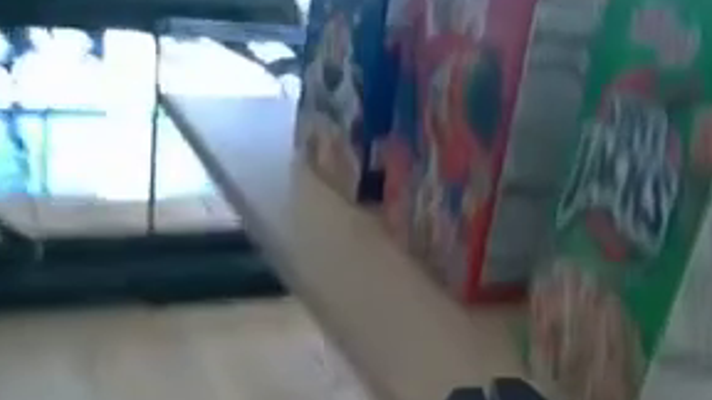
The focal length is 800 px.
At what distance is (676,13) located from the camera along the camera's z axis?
17.9cm

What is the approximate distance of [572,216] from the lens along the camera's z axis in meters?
0.217

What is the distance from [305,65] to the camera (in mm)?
390

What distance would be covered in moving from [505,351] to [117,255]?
1.239ft

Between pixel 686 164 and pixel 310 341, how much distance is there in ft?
1.240

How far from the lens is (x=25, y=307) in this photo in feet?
1.684

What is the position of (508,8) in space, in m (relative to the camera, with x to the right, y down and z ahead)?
(0.047, -0.058, 0.246)

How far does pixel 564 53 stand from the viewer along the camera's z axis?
0.242 meters

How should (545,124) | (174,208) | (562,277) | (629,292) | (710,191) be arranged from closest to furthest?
(710,191) → (629,292) → (562,277) → (545,124) → (174,208)

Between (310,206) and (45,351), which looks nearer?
(310,206)

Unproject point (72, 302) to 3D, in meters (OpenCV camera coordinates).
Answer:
(-0.180, 0.067, 0.526)

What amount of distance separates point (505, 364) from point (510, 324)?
26mm

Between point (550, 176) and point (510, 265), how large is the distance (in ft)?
0.110

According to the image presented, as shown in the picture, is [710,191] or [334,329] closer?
[710,191]

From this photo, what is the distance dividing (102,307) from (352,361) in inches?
12.93

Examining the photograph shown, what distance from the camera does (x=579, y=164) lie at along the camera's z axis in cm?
21.6

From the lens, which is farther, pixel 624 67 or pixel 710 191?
pixel 624 67

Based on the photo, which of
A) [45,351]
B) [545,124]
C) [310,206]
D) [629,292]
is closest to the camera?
[629,292]

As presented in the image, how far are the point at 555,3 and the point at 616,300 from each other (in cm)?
9.3

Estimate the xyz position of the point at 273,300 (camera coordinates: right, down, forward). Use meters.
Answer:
(-0.057, 0.071, 0.570)

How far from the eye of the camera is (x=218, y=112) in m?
0.460

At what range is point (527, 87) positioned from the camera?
0.803ft

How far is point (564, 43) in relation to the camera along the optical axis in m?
0.241
